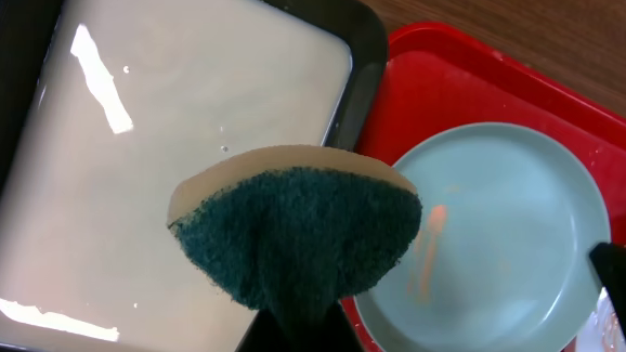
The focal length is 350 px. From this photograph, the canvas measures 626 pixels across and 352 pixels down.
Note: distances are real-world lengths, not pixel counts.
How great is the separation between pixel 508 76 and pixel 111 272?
29.8cm

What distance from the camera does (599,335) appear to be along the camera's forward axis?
0.991ft

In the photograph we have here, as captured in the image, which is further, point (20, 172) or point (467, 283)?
point (467, 283)

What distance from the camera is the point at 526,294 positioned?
0.917 feet

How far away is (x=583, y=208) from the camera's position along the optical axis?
0.879 ft

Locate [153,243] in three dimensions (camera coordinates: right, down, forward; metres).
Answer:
(-0.101, 0.043, 0.218)

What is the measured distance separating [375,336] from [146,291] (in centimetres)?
15.5

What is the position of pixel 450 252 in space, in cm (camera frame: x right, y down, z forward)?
(10.2, 5.8, 26.4)

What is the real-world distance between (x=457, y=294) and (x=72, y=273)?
0.268m

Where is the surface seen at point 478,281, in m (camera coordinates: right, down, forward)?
(0.127, 0.081, 0.271)

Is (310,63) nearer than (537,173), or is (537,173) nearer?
(310,63)

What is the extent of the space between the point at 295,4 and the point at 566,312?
11.78 inches

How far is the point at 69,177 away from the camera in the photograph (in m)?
0.204

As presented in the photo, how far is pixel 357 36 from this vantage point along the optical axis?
21.5 cm

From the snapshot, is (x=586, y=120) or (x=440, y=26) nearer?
(x=440, y=26)

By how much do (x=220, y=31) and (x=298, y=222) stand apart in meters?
0.178

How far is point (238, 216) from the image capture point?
0.246ft

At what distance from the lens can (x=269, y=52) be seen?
0.729 feet

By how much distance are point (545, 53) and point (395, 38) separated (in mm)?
132

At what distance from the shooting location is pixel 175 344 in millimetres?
227

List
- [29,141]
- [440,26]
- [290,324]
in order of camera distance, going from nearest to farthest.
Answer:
[290,324]
[29,141]
[440,26]

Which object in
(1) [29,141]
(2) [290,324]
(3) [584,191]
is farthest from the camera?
(3) [584,191]

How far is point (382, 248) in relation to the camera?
0.276 feet
